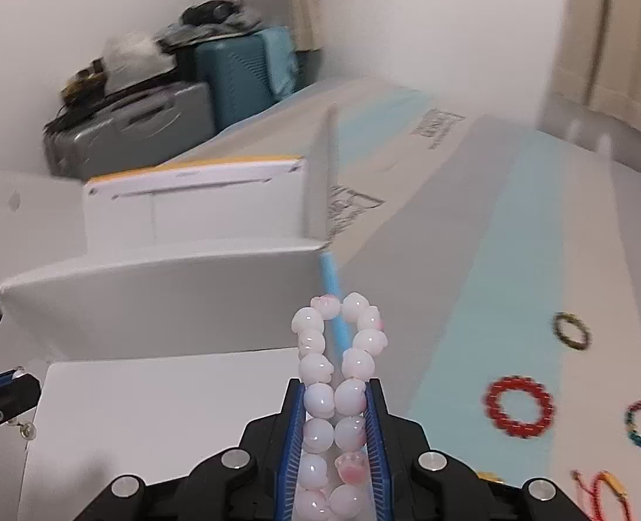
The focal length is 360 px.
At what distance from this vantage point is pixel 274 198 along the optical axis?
503 millimetres

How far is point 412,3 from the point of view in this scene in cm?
96.3

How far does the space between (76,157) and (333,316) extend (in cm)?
80.1

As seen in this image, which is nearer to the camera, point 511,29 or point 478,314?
point 478,314

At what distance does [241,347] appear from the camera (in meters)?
0.346

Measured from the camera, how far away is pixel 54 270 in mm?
273

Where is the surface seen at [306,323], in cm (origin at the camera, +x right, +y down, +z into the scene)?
(-0.5, 2.3, 13.1)

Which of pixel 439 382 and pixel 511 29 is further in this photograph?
pixel 511 29

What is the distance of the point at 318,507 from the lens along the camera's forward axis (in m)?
0.094

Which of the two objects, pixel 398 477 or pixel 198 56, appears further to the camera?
pixel 198 56

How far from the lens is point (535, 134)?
934 millimetres

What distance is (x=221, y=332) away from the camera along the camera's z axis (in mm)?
330

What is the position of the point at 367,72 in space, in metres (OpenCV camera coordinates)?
(0.160, -0.692, 1.191)

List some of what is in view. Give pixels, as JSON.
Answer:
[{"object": "stretchy pink-white bead bracelet", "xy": [336, 390]}, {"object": "small yellow bead bracelet", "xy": [490, 475]}]

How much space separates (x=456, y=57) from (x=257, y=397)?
46.37 inches

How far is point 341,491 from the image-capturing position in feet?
0.318

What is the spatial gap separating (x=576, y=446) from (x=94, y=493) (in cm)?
45.4

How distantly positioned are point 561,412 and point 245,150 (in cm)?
76.5
